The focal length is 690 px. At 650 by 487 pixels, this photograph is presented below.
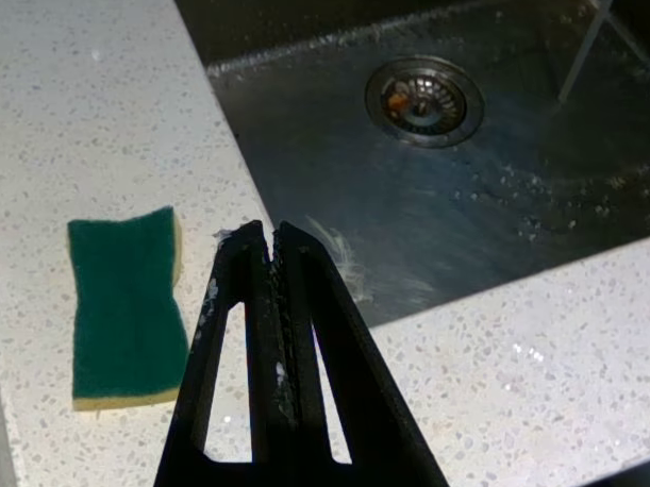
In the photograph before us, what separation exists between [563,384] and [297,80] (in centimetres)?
47.4

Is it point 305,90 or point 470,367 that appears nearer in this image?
point 470,367

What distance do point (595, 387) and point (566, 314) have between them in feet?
0.130

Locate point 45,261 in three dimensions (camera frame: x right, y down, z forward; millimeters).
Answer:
(-146, 9, 341)

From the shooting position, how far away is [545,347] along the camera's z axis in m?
0.357

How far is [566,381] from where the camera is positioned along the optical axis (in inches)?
13.73

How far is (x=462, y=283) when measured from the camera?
0.633m

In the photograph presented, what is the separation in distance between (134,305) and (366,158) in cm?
40.3

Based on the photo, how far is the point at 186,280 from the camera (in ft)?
1.103

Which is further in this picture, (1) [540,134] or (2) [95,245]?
(1) [540,134]

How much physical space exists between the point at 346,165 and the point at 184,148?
12.33 inches

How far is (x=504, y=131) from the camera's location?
0.735 metres

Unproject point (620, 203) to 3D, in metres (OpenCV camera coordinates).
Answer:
(0.274, -0.036, 0.706)

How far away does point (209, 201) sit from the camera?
0.368 metres

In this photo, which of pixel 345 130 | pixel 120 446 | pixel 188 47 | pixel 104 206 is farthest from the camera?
pixel 345 130

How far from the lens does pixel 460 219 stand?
66.9 cm

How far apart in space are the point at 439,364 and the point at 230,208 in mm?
132

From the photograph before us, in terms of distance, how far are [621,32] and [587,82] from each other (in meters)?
0.084

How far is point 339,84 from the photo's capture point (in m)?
0.736

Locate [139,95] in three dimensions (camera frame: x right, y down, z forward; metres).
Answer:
(-0.110, -0.088, 0.402)

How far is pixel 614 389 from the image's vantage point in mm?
351

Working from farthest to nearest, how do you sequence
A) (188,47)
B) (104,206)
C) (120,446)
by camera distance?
(188,47) > (104,206) > (120,446)

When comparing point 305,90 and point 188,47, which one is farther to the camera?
point 305,90
